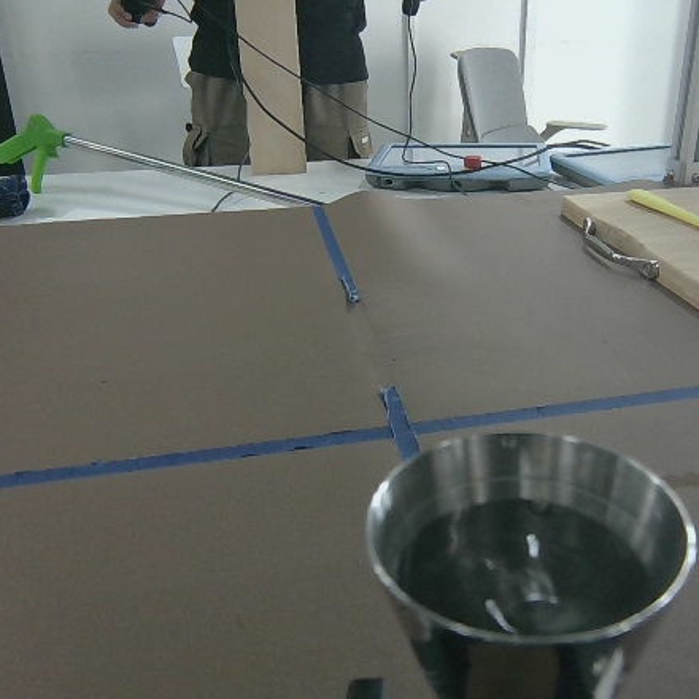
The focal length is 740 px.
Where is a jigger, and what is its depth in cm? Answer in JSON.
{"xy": [532, 555], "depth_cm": 14.8}
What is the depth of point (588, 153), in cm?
126.6
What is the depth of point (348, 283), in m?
0.52
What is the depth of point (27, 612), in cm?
24.7
